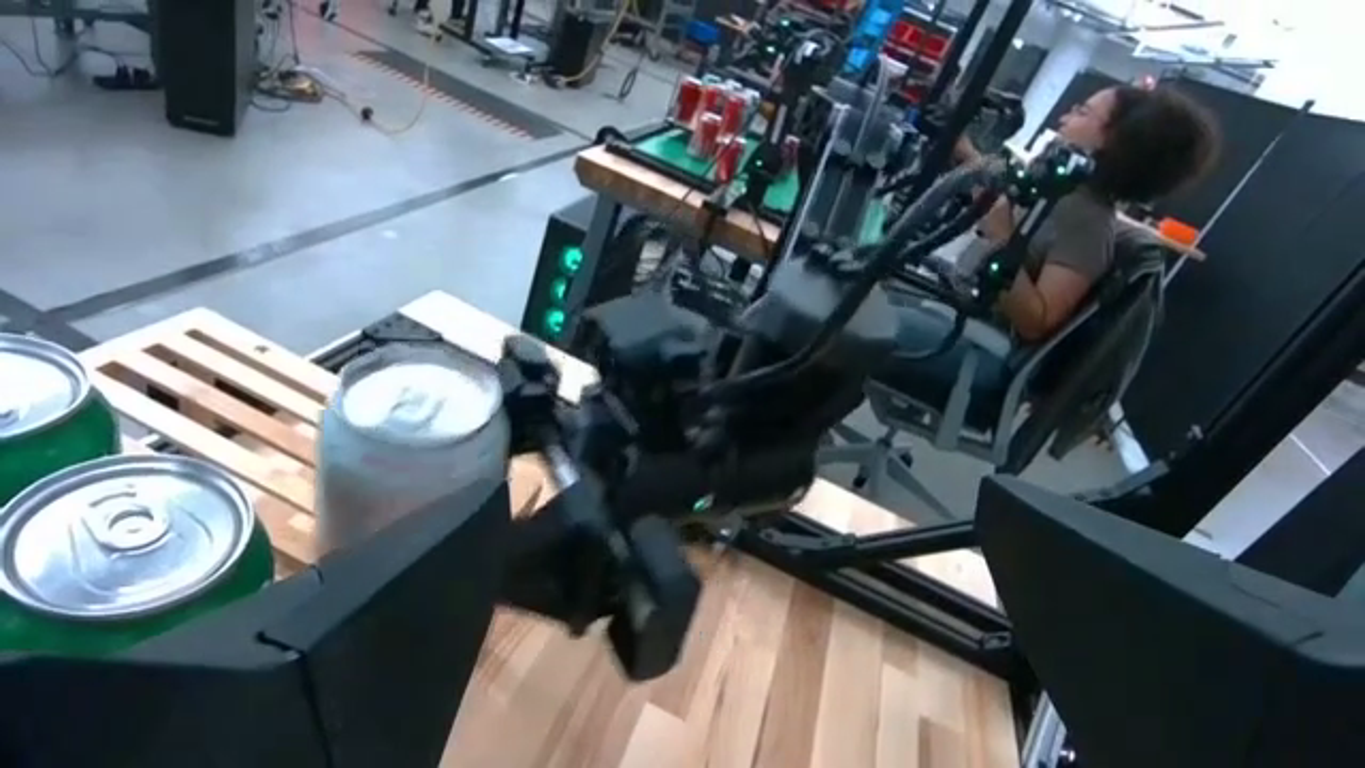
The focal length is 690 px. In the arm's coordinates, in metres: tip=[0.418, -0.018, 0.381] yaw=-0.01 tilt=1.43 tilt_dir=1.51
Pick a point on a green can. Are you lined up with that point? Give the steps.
Green can: at (135, 545)
Where the gripper would land if it went straight down: below the image
Gap right in the image ≈ -0.123 m
Gap up in the image ≈ 0.043 m
Image right, in the arm's axes = (cos(yaw), sin(yaw)) = (cos(-0.01), sin(-0.01)) = (1.000, -0.010)
Image up, in the arm's axes = (-sin(yaw), cos(yaw)) = (0.010, 1.000)
Move = gap right * image right + gap up * image up = -0.123 * (1.000, -0.010) + 0.043 * (0.010, 1.000) = (-0.123, 0.044) m
Goal = tip + move = (0.418, -0.018) + (-0.123, 0.044) = (0.295, 0.026) m
Distance to move = sqrt((-0.123)^2 + 0.044^2) = 0.131 m
Lined up (within 0.02 m)? 0.131 >= 0.02, so no
